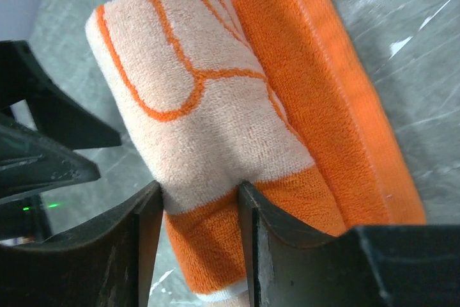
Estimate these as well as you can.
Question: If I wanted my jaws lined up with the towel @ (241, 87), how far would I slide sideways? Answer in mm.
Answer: right by 20 millimetres

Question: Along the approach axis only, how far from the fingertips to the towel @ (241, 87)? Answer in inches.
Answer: 1.2 inches

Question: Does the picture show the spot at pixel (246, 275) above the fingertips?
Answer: no

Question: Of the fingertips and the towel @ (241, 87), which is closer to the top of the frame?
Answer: the towel @ (241, 87)

